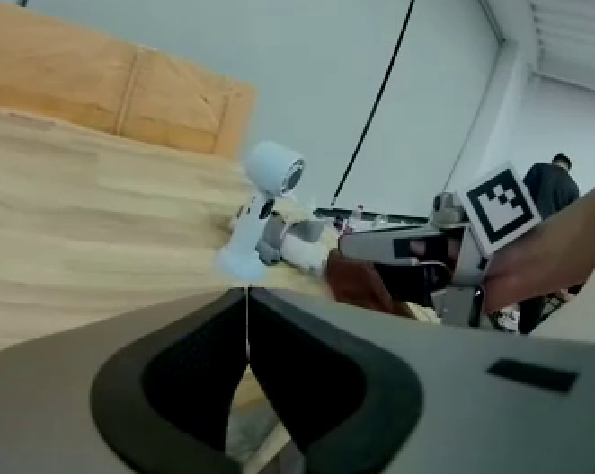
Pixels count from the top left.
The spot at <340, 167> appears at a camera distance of 62.8 inches.
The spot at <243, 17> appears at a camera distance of 31.9 inches.
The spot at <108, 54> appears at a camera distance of 19.2 inches.
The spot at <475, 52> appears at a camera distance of 74.9 inches.
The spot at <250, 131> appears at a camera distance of 44.4 inches.
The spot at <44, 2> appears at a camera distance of 15.8 inches.
